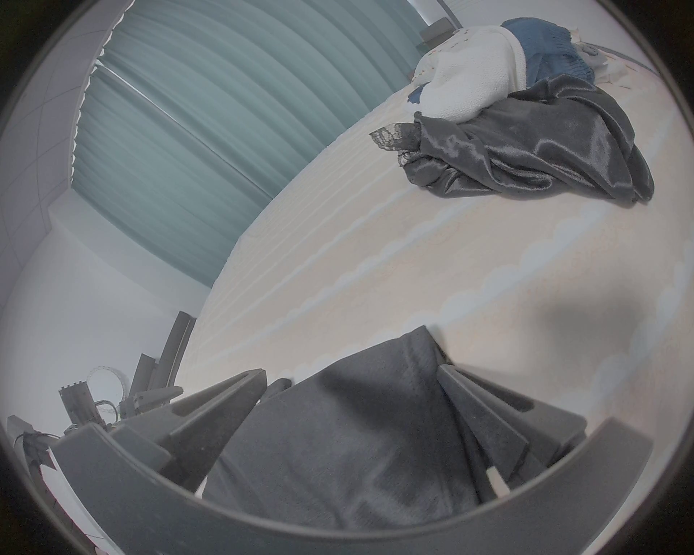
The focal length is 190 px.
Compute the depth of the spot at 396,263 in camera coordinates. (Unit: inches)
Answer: I'd estimate 6.1 inches.
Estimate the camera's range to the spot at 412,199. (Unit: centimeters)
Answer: I'd say 18.4 centimeters.
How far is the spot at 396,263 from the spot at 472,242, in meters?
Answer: It's about 0.062 meters.
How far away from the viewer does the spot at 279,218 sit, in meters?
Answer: The spot at 279,218 sits about 0.601 meters away.
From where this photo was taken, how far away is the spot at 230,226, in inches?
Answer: Its depth is about 62.0 inches.
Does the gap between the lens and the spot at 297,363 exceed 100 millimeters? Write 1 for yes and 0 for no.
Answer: 1
